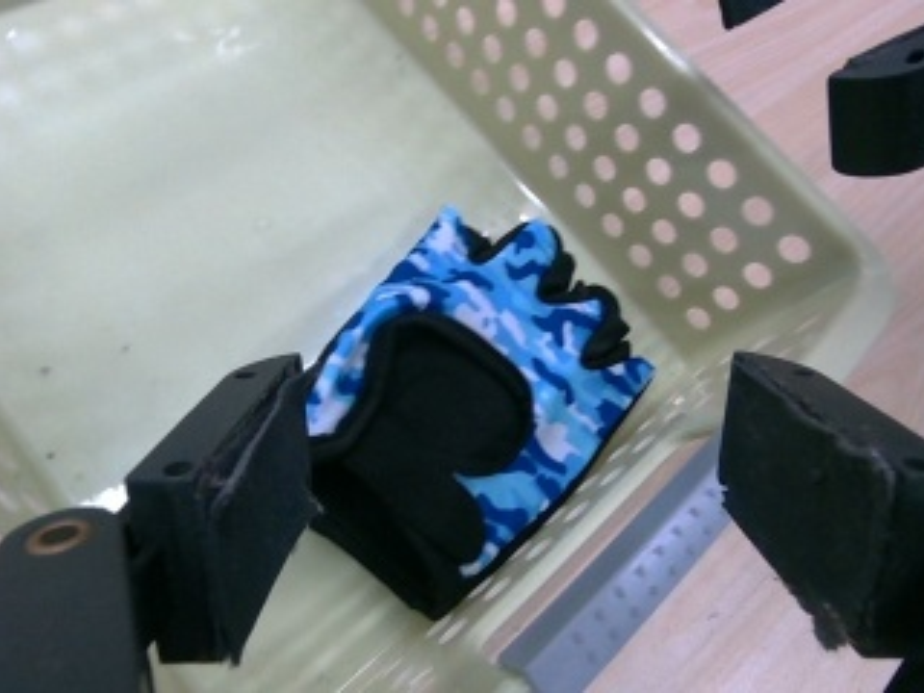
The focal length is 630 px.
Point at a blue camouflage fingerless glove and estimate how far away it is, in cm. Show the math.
Location: (477, 373)
Edges: (357, 314), (570, 491)
Apparent size = sqrt((570 - 357)^2 + (491 - 314)^2) = 277 px
True size: about 8.1 cm
Depth = focal length * true size / apparent size = 630 * 8.1 / 277 = 18.4 cm
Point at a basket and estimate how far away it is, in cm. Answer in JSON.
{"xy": [160, 168], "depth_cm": 21.9}
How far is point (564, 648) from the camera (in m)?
0.11
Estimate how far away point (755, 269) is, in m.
0.19
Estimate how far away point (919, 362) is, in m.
0.27
